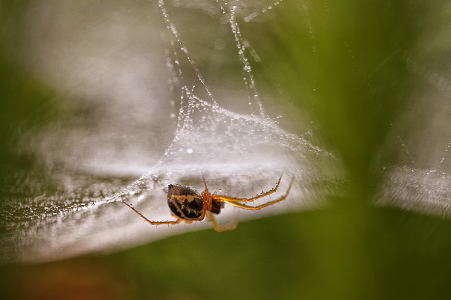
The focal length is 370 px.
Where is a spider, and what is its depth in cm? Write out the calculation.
Pixel: (207, 202)
Endpoints: (122, 202), (286, 196)
Size in pixels = √((286 - 122)² + (202 - 196)²) = 164 px
Real size ≈ 1.8 cm
Depth = focal length × real size / size in pixels = 370 × 1.8 / 164 = 4.1 cm
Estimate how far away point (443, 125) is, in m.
0.04
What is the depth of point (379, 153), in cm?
3.5
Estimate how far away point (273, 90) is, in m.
0.04
